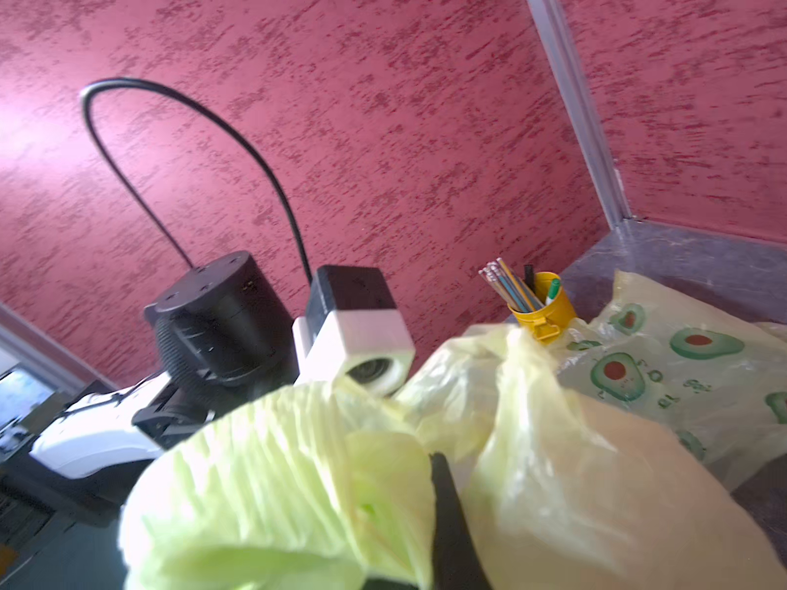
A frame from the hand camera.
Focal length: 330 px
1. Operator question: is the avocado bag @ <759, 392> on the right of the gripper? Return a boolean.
true
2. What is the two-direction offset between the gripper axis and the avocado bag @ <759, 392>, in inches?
14.0 inches to the right, 6.2 inches down.
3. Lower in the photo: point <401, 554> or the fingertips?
Point <401, 554>.
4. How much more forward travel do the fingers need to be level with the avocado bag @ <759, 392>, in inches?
Approximately 8.1 inches.
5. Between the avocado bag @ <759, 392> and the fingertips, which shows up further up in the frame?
The avocado bag @ <759, 392>.
